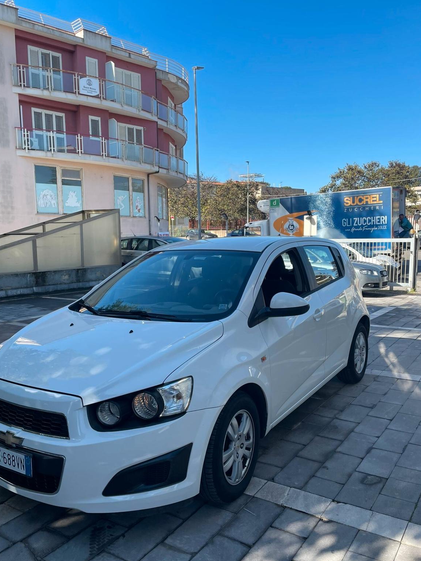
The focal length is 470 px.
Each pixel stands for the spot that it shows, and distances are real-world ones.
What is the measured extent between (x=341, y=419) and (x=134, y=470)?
8.10 feet

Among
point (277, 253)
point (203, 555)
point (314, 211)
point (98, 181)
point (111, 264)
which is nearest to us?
point (203, 555)

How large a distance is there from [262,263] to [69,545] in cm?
230

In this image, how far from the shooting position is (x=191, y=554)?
251cm

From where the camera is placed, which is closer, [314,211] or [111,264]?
[111,264]

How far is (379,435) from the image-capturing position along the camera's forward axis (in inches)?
157

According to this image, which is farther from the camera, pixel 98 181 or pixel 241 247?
pixel 98 181

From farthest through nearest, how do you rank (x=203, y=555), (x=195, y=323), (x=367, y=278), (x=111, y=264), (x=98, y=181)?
1. (x=98, y=181)
2. (x=111, y=264)
3. (x=367, y=278)
4. (x=195, y=323)
5. (x=203, y=555)

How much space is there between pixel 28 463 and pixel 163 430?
2.51 ft

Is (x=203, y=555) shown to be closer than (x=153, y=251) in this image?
Yes

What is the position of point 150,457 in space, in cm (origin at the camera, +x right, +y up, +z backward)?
(-32, -93, -247)

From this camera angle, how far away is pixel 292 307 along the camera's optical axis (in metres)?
3.37

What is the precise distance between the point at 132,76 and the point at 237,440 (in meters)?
26.8

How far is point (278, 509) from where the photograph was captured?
2.92 metres

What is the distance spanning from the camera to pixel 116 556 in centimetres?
250

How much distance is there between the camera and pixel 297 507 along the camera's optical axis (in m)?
2.94

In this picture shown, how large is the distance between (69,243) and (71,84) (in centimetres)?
1306

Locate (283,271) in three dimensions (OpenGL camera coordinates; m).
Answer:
(0.62, 0.07, -4.04)

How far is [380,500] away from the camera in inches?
119

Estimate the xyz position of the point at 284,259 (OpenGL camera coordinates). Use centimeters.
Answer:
(64, 18, -408)

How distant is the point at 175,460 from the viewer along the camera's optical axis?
2.53 m

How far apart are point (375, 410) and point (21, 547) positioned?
3.31 metres

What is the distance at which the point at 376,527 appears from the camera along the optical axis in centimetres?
274
